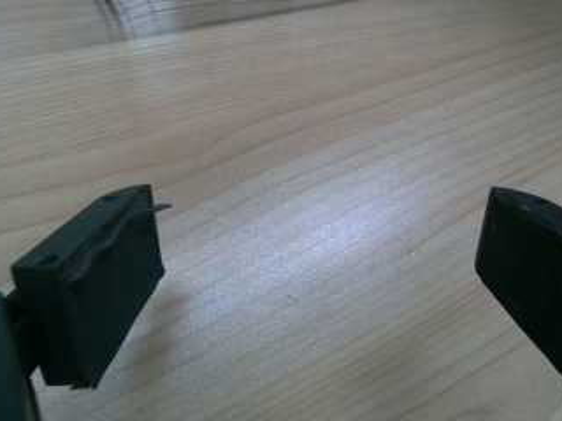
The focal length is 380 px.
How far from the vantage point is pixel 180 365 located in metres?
0.110

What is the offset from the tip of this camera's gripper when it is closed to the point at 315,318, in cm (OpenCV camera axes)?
(-0.3, 2.8, 1.0)

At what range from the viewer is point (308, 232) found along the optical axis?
5.42 inches

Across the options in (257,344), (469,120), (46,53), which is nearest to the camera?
(257,344)

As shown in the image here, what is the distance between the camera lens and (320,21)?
200 mm

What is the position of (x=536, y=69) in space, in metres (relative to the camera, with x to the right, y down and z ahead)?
(0.146, -0.081, 0.211)

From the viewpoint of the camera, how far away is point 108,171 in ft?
0.450

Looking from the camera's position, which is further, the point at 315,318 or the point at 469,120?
the point at 469,120

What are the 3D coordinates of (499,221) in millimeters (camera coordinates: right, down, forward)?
(53, 3, 90)

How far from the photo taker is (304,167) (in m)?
0.151

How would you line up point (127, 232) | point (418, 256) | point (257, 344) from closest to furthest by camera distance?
point (127, 232), point (257, 344), point (418, 256)

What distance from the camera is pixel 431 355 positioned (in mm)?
122

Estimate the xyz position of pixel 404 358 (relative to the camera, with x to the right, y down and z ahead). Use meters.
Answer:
(0.040, 0.048, 0.120)

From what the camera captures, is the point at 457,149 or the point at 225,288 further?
the point at 457,149

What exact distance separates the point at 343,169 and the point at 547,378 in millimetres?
102

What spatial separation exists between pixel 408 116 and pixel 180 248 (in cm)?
11.9

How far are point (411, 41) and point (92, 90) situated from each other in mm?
162

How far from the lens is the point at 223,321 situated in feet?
0.387

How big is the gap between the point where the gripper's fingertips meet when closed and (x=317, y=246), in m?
0.024

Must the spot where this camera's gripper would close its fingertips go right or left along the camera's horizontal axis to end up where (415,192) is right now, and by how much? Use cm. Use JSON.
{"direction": "right", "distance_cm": 4.1}

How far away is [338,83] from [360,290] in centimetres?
10.0

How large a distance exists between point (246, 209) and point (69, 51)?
0.105 meters

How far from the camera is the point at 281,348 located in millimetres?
117

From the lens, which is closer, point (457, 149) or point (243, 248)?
point (243, 248)

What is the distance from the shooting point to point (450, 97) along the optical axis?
0.613ft

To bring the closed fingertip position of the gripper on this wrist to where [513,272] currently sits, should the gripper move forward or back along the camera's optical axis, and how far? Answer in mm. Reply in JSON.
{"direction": "back", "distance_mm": 26}

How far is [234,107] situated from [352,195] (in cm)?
6.2
